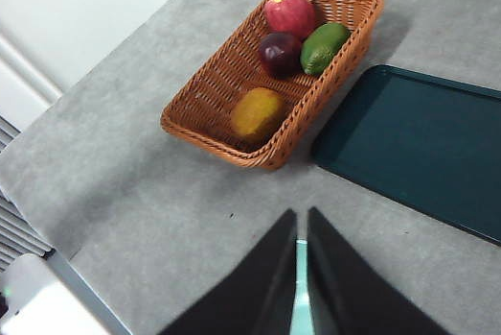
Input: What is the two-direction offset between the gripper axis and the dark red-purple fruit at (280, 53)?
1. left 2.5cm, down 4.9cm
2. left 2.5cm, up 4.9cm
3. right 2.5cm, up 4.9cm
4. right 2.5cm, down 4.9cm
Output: 1. left 2.5cm, down 4.9cm
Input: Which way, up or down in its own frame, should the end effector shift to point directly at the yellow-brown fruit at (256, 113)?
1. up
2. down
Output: 2. down
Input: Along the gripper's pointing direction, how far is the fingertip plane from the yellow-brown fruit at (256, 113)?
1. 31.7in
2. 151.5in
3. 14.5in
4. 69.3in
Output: 3. 14.5in
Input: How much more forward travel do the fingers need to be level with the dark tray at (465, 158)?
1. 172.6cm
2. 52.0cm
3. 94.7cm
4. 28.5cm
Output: 4. 28.5cm
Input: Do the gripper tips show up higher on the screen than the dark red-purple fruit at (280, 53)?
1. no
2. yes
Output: 1. no
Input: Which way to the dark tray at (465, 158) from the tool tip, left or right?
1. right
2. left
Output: 1. right
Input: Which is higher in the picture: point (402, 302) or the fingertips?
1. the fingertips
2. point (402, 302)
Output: 1. the fingertips
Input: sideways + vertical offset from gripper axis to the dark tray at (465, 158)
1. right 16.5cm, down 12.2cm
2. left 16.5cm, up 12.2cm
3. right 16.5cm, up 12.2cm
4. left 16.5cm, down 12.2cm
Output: 1. right 16.5cm, down 12.2cm
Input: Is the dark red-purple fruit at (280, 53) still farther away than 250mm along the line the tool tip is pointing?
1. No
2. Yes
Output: 2. Yes
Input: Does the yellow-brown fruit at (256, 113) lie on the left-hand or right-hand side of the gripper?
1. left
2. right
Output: 1. left
